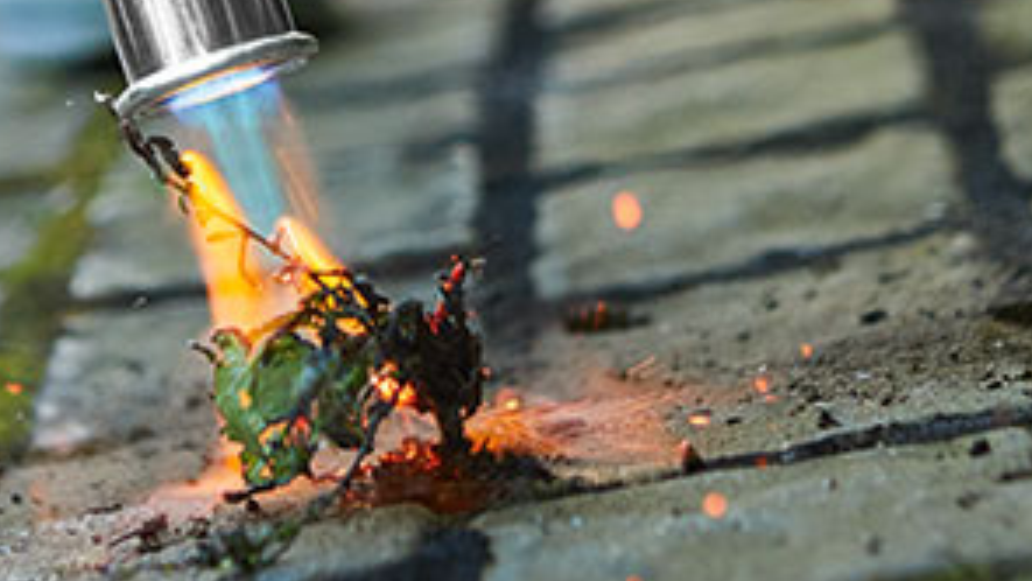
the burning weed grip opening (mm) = 86
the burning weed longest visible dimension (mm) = 126
